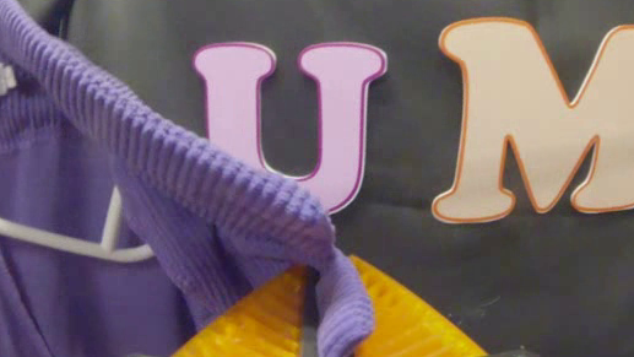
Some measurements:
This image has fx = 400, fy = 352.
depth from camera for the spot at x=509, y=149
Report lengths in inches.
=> 17.0 inches
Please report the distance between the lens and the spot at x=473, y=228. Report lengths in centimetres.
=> 47.9 centimetres
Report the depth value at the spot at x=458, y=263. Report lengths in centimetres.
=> 49.5 centimetres
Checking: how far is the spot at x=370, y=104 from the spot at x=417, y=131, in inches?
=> 2.9 inches
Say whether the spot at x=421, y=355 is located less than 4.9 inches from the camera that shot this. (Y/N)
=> Y
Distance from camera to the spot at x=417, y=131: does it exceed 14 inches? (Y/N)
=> Y
